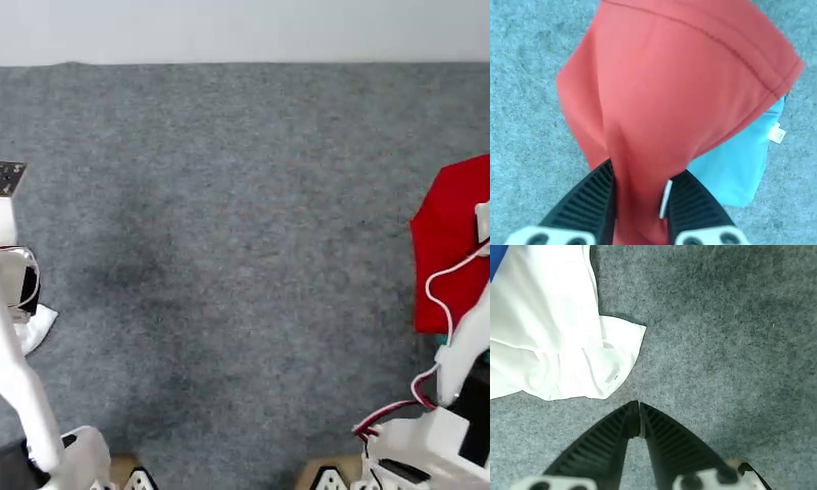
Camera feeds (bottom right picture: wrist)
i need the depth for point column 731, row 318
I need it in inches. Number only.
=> 7.9
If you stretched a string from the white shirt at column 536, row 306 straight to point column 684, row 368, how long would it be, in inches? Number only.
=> 5.3
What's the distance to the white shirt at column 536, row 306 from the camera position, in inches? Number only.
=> 7.1
